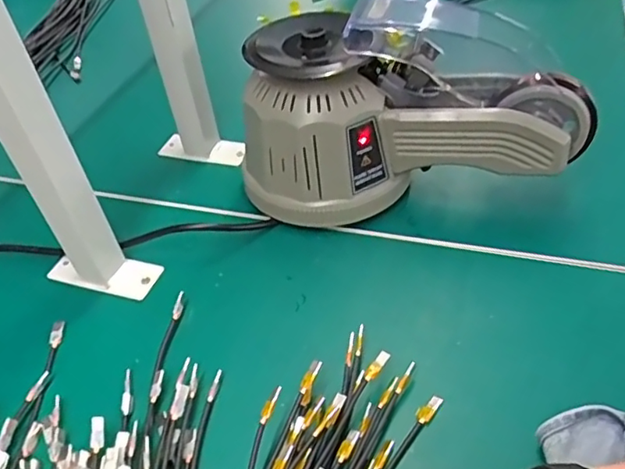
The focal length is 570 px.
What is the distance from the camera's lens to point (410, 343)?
425mm

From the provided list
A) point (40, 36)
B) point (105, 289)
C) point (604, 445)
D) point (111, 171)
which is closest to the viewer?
point (604, 445)

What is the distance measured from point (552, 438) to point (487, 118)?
243 mm

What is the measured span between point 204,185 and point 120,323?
0.585 feet

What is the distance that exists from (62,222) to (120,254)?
0.060 m

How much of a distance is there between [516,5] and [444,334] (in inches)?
26.52

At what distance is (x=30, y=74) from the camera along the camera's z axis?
384mm

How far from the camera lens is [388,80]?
466mm

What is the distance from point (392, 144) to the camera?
48.8 centimetres

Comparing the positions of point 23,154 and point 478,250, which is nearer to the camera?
point 23,154

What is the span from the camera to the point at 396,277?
0.477m

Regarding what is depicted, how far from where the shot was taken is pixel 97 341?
1.500ft

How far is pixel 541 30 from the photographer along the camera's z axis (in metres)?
0.938

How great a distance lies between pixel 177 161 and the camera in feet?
2.073

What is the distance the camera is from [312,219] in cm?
51.7

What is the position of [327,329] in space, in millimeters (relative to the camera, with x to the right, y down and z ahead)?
(12, 75, 446)

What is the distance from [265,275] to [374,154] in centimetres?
13.9

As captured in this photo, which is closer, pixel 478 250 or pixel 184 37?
pixel 478 250

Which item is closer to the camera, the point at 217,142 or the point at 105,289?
the point at 105,289

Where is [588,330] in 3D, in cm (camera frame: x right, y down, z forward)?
(22.0, 7.6, 44.2)

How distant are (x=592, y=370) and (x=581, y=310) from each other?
52mm

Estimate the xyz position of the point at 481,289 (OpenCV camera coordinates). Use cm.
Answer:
(13.9, 4.5, 46.3)

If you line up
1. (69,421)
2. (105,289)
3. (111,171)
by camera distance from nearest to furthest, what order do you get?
1. (69,421)
2. (105,289)
3. (111,171)
